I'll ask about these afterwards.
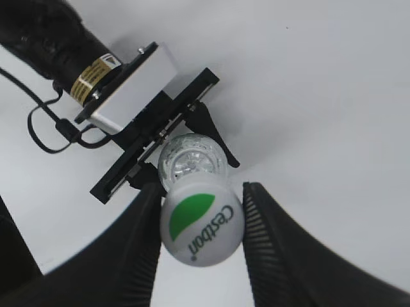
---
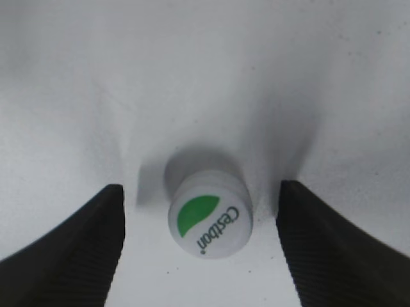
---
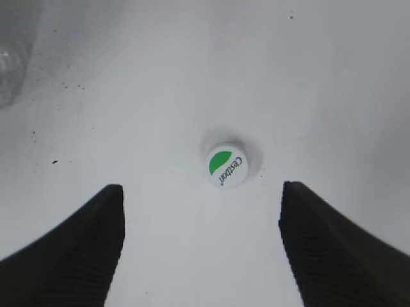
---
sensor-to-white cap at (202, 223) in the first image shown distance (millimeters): 108
